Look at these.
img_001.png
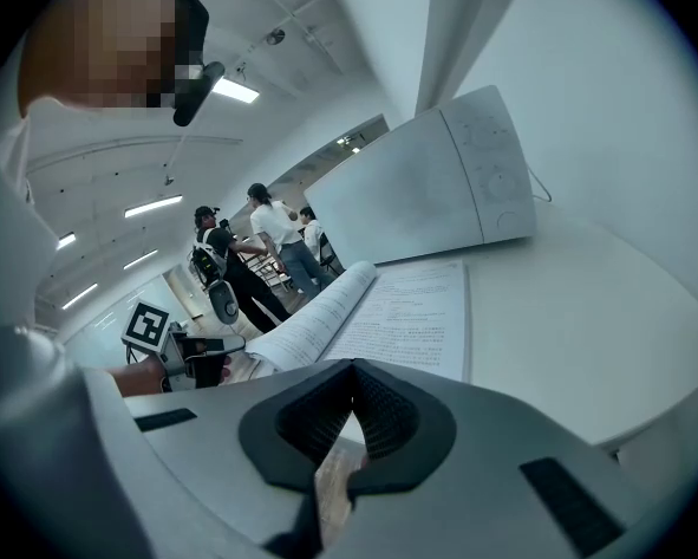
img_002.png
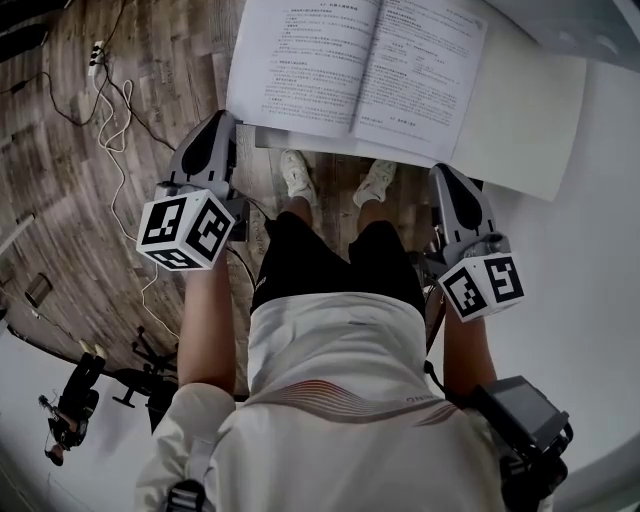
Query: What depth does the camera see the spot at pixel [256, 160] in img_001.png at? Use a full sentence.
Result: The depth at the spot at pixel [256, 160] in img_001.png is 101.3 in.
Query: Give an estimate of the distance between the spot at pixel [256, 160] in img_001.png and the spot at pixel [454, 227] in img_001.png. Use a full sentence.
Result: The distance of the spot at pixel [256, 160] in img_001.png from the spot at pixel [454, 227] in img_001.png is about 139.1 in.
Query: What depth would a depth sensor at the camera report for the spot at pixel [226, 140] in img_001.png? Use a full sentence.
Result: The spot at pixel [226, 140] in img_001.png has a depth from the camera of 86.0 in.
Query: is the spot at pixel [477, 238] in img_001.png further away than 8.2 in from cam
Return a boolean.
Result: true
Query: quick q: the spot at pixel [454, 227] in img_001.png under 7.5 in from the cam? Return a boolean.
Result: false
